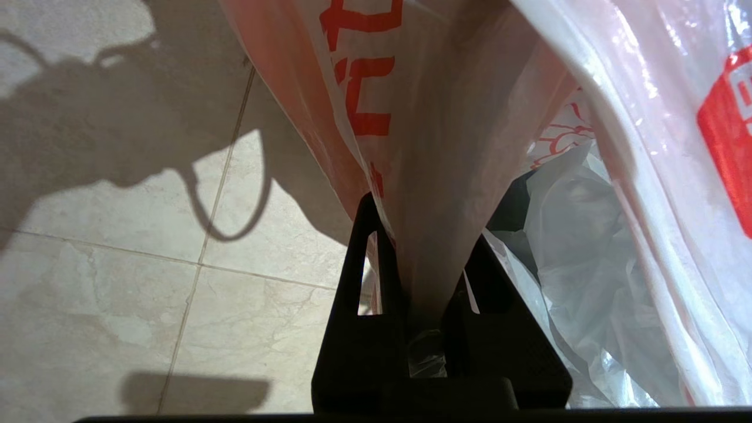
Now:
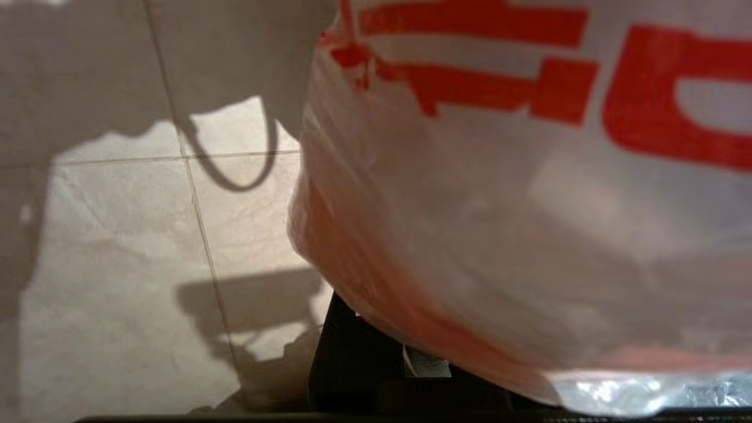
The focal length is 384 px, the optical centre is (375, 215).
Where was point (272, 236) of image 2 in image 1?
[240, 346]
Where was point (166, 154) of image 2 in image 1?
[186, 258]
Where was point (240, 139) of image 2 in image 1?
[251, 262]
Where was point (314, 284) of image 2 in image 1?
[257, 398]
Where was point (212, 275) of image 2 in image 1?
[170, 369]
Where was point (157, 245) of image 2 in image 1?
[135, 330]
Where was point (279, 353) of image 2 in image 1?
out of view
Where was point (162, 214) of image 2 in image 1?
[155, 304]
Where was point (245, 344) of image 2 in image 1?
out of view
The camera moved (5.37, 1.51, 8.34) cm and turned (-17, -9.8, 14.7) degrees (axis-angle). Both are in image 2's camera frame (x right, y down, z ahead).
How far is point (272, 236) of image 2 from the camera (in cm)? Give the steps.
In image 1: (240, 346)
Lens distortion: small
Corrected for the turn = (240, 346) rotated by (17, 9.8, -14.7) degrees = (336, 244)
Shift in x = 336 - 272 = 64 px
Pixels from centre = 336 - 375 = -39 px
Depth = (focal length * move right - pixels from centre * move ahead) / shift = (384 * 5.37 - (-39) * 8.34) / 64 = (2062.08 - (-325.26)) / 64 = 2387.34 / 64 = 37.3 cm
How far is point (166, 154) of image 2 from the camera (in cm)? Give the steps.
In image 1: (186, 258)
Lens distortion: small
Corrected for the turn = (186, 258) rotated by (17, 9.8, -14.7) degrees = (264, 181)
Shift in x = 264 - 166 = 98 px
Pixels from centre = 264 - 375 = -111 px
Depth = (focal length * move right - pixels from centre * move ahead) / shift = (384 * 5.37 - (-111) * 8.34) / 98 = (2062.08 - (-925.74)) / 98 = 2987.82 / 98 = 30.5 cm
